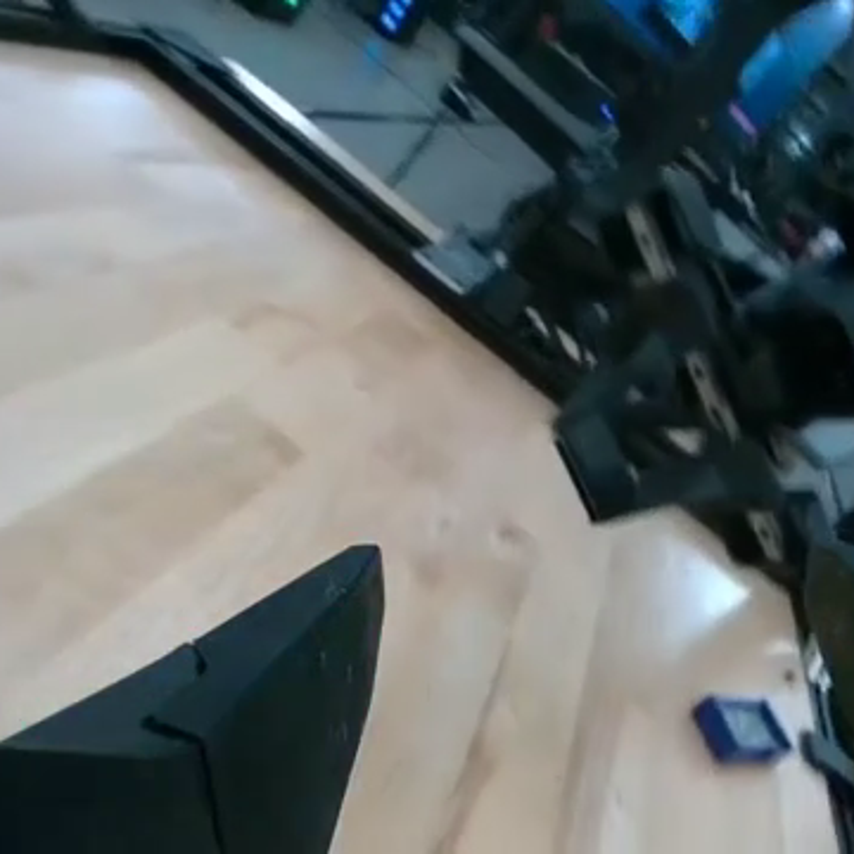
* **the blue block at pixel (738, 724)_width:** 36 millimeters
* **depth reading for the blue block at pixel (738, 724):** 439 millimeters
